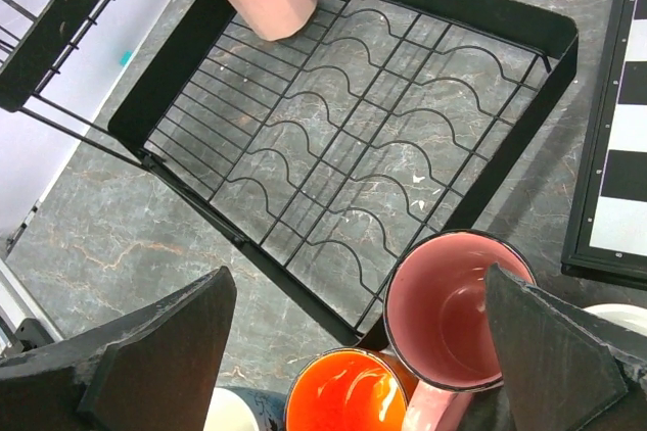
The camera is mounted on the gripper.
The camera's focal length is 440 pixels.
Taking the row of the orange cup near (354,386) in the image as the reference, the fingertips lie above it.
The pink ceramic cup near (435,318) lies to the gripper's right.
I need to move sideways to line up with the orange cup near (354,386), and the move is 5 millimeters left.
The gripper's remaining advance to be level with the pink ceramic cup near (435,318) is 75 millimeters.
